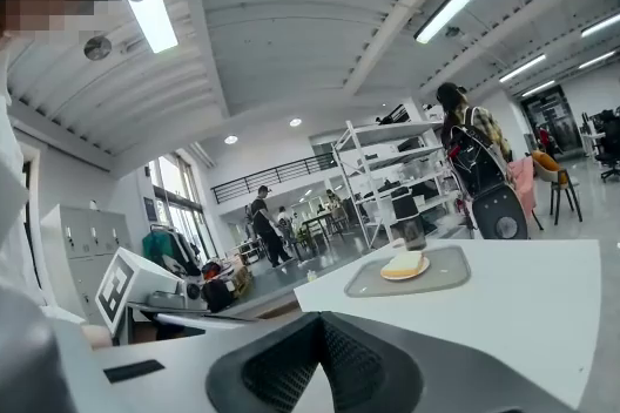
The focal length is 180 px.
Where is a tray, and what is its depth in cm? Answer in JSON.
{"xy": [450, 270], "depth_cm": 42.6}
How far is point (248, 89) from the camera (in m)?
2.010
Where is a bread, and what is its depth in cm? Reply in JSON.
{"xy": [404, 264], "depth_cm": 51.5}
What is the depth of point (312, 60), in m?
1.885
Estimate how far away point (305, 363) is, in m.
0.091
